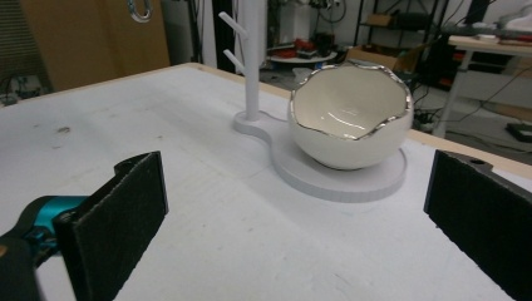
Question: What distance separates the bowl from the camera?
Options: 17 cm | 35 cm | 69 cm | 9 cm
Answer: 35 cm

Question: Check whether the width of the bowl is under 23 cm.
Options: No | Yes
Answer: Yes

